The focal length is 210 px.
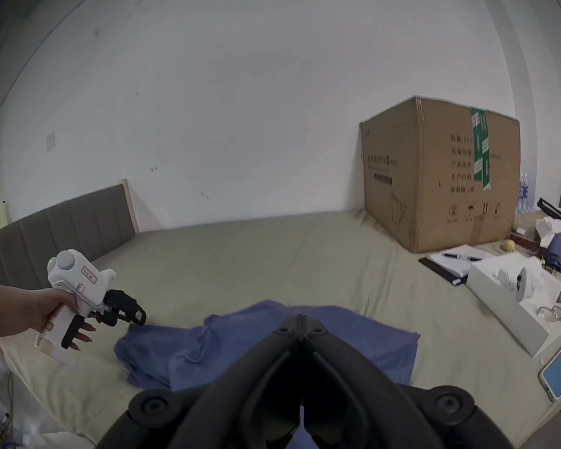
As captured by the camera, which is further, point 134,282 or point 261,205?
point 261,205

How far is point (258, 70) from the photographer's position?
980 mm

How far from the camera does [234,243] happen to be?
2.844 ft

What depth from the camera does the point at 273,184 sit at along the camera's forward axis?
1.18 m

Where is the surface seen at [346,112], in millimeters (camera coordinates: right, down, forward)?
(349, -614, 1018)

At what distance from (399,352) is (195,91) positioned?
4.672 feet

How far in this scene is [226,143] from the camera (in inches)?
44.14

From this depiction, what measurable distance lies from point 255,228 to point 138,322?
70.2 centimetres

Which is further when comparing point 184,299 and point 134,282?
point 134,282

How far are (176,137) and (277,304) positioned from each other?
115.0 cm

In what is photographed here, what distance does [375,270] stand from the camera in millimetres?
541

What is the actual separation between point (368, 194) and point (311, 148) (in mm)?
394

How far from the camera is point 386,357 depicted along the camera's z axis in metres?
0.27

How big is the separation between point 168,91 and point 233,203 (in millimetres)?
824

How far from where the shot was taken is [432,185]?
522 mm

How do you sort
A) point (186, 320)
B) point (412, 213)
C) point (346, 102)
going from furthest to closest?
point (346, 102), point (412, 213), point (186, 320)

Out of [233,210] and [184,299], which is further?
[233,210]

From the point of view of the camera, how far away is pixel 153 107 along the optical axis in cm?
106.6

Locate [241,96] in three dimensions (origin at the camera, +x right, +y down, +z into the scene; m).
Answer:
(-0.224, -0.701, 1.033)

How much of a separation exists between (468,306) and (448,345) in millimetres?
140

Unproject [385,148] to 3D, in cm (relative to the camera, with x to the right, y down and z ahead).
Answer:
(41.5, -30.7, 75.0)

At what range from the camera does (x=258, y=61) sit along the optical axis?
961 millimetres

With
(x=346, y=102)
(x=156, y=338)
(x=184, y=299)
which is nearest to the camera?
(x=156, y=338)
